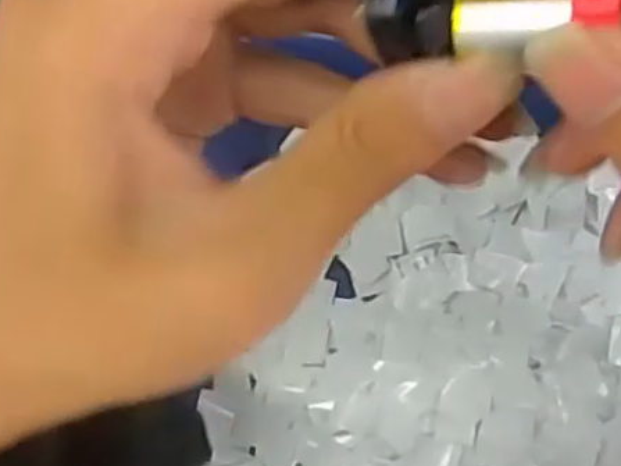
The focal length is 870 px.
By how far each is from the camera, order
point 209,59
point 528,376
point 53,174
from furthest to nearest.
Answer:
point 528,376 > point 209,59 > point 53,174

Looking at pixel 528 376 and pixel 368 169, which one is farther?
pixel 528 376

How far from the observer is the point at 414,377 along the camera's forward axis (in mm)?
338

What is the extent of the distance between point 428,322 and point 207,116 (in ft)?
0.582

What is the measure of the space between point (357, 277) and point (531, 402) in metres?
0.085

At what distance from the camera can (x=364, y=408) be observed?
0.340m

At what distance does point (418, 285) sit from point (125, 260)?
0.209 metres

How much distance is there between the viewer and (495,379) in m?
0.335

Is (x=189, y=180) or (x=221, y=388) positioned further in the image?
(x=221, y=388)

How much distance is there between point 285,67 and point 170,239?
57 mm

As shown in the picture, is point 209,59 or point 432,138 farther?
point 209,59

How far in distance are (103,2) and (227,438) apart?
241 mm

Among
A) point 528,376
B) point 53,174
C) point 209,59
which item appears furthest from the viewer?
point 528,376

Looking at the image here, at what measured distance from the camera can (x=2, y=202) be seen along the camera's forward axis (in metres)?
0.155

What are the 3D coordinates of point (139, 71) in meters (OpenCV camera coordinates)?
(-0.026, -0.026, 0.144)

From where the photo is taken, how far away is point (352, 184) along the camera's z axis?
153 millimetres

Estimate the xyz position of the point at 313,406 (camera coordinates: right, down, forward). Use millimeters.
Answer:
(2, 68, 347)

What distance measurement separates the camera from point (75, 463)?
0.783ft

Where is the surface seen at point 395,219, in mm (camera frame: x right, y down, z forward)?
(35, -6, 356)

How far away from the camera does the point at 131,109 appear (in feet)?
0.485

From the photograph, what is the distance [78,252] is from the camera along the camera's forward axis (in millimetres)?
153

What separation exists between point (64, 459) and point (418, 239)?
0.542ft

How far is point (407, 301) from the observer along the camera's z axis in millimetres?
347
